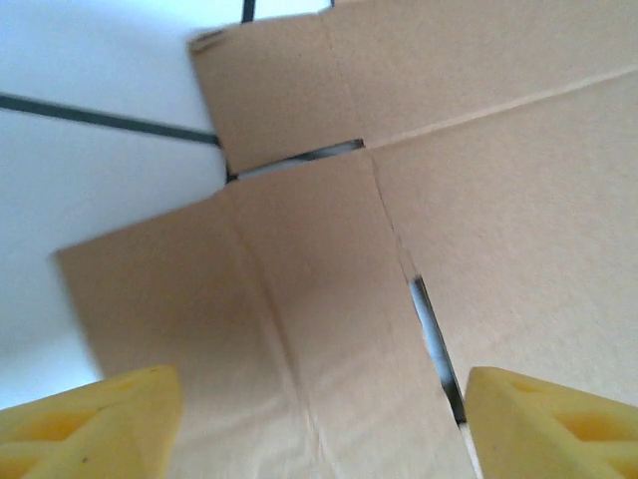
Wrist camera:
Taking pixel (66, 340) as the reference, how far behind it is pixel (306, 279) in depth in inches?
1.0

Along the viewing direction, how far away is pixel (193, 232) in inches?
4.8

Could you estimate how far pixel (153, 295) is from the camera in inches?
4.6

what depth is pixel (623, 349) at
Use inches.
8.1

